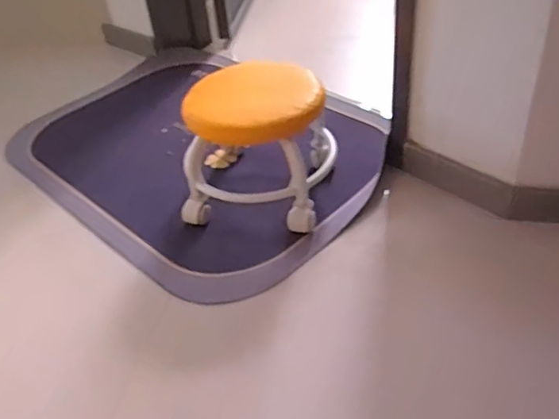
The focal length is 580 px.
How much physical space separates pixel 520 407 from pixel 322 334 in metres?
0.255

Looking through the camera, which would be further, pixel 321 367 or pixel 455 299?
pixel 455 299

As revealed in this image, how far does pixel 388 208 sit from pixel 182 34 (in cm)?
83.9

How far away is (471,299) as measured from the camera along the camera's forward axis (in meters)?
0.877

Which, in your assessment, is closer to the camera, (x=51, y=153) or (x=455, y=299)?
(x=455, y=299)

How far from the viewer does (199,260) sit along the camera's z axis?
95.5cm

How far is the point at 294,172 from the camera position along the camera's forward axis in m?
0.896

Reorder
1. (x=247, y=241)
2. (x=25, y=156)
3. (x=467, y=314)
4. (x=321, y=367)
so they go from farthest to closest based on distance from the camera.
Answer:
1. (x=25, y=156)
2. (x=247, y=241)
3. (x=467, y=314)
4. (x=321, y=367)

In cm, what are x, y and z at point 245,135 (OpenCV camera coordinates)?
(-5.1, -11.1, 86.6)

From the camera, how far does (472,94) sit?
88.0 cm

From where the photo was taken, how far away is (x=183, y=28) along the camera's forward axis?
59.43 inches

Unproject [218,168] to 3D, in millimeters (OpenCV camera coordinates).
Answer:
(-117, -79, 1113)

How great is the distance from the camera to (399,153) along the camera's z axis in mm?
1022

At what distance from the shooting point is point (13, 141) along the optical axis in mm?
1202

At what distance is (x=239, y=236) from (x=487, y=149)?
407mm

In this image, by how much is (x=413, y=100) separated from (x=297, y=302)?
1.287 ft

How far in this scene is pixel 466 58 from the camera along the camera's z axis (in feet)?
2.840

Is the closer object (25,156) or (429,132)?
(429,132)

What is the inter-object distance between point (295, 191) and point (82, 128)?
59.9cm

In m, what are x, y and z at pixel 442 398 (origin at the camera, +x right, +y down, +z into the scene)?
(0.202, 0.235, 0.730)

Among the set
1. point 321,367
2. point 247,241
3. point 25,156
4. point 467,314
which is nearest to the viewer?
point 321,367

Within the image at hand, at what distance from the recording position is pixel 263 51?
155.4 cm

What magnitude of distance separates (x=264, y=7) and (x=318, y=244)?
1053 mm
